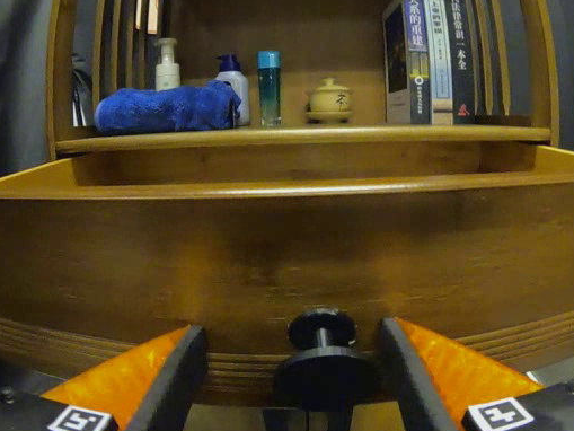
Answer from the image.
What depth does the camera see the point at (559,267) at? Looking through the camera, the point at (559,267) is about 15.3 cm away.
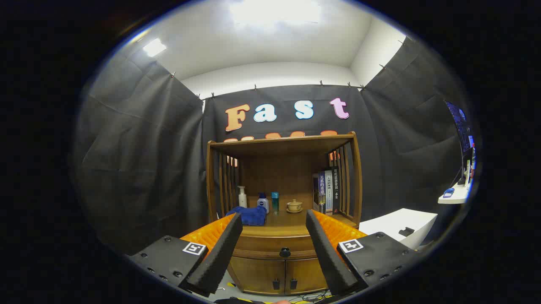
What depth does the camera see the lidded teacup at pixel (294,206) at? Looking through the camera, the lidded teacup at pixel (294,206) is about 71.8 cm away.
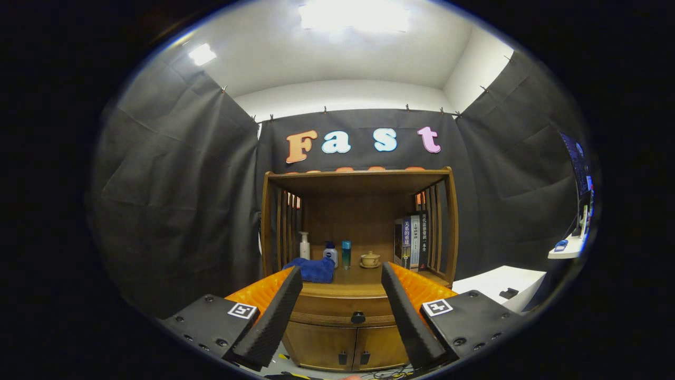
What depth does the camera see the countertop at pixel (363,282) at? Looking through the camera, the countertop at pixel (363,282) is about 53.8 cm away.
